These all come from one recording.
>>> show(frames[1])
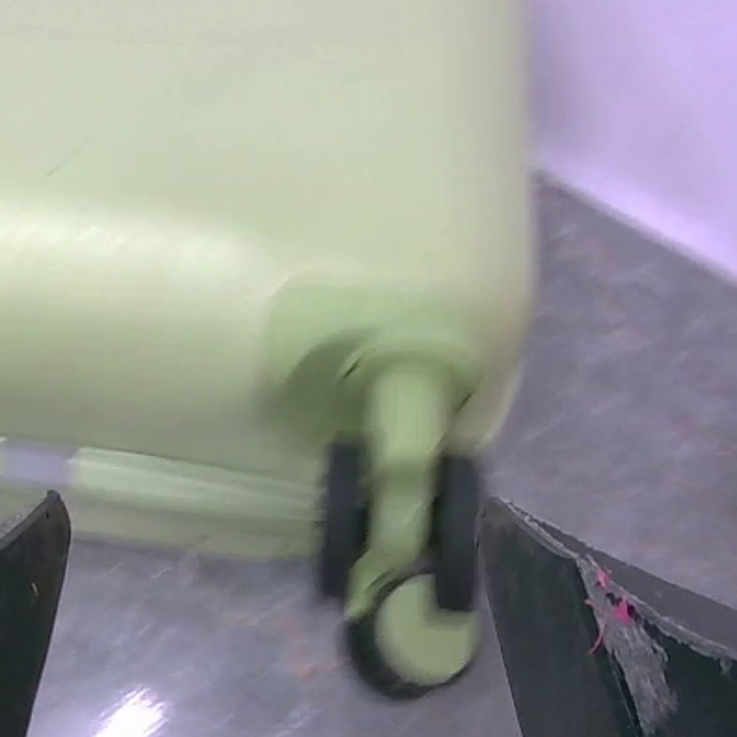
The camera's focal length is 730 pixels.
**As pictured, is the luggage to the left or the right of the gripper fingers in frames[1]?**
Left.

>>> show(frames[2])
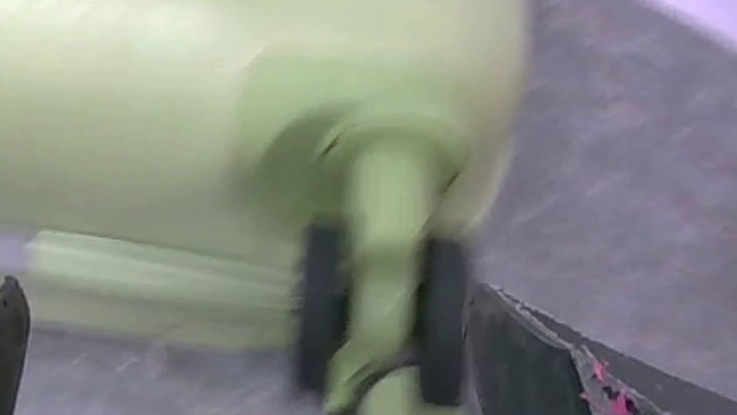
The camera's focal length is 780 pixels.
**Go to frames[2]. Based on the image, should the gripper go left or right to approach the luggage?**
Left.

